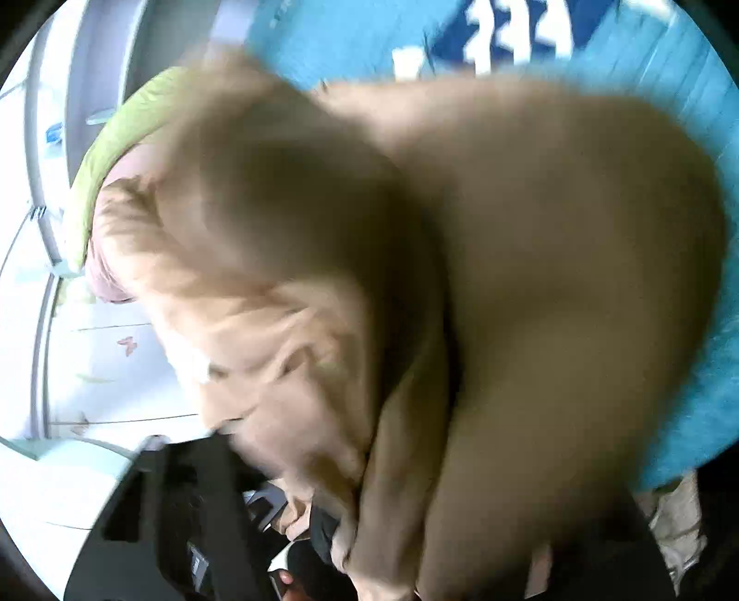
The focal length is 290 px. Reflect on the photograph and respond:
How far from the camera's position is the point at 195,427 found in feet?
2.624

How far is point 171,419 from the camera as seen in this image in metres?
0.769

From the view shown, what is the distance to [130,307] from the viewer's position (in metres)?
0.913
